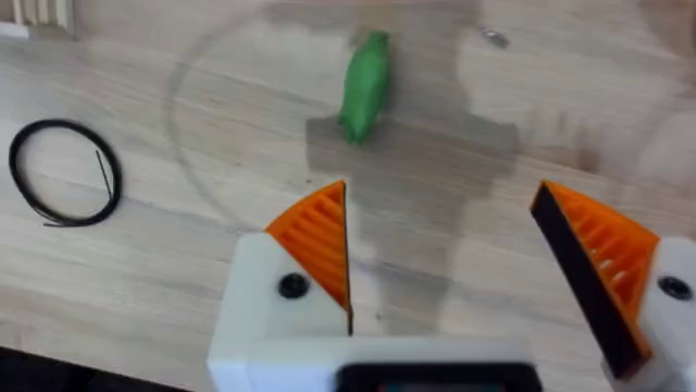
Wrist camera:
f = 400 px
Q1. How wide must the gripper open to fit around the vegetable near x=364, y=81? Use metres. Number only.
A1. 0.039

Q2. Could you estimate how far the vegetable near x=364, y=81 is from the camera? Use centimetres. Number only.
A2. 32.3

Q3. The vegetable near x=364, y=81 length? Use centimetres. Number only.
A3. 9.7

